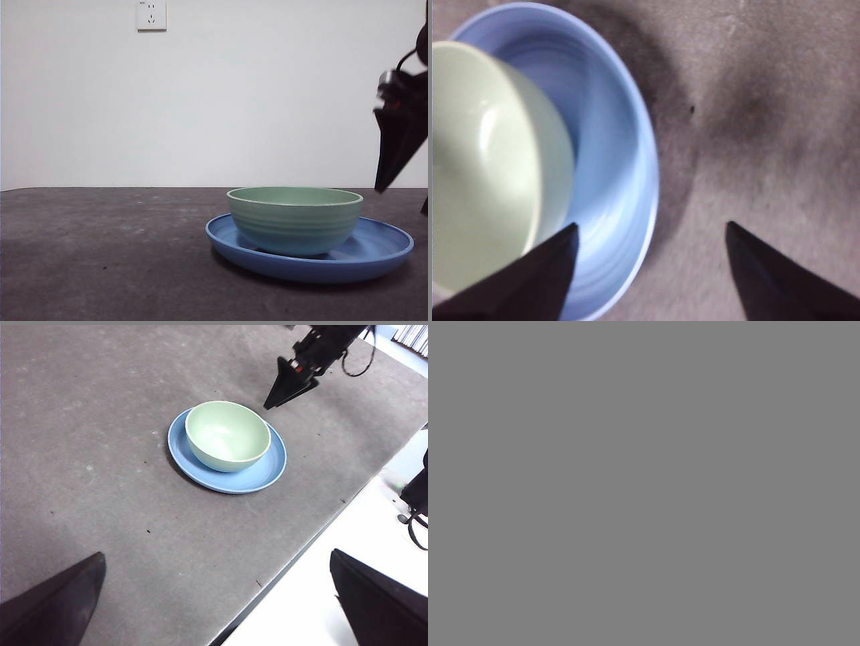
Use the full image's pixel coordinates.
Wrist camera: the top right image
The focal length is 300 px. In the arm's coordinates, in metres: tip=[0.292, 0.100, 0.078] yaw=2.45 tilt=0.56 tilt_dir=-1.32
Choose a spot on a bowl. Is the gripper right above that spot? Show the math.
Bowl: pixel (486, 168)
Where the gripper would land: (695, 208)
Offset right in the picture ≈ -0.155 m
Offset up in the picture ≈ 0.016 m
Picture right, in the arm's axes = (cos(yaw), sin(yaw)) = (cos(2.45), sin(2.45)) = (-0.770, 0.638)
Picture up, in the arm's axes = (-sin(yaw), cos(yaw)) = (-0.638, -0.770)
Move = offset right × picture right + offset up × picture up = -0.155 × (-0.770, 0.638) + 0.016 × (-0.638, -0.770) = (0.109, -0.111) m
Target = tip + move = (0.292, 0.100) + (0.109, -0.111) = (0.401, -0.011) m
Length of the move = √(0.109² + (-0.111)²) = 0.156 m
Lined up (within 0.02 m)? 0.156 ≥ 0.02, so no
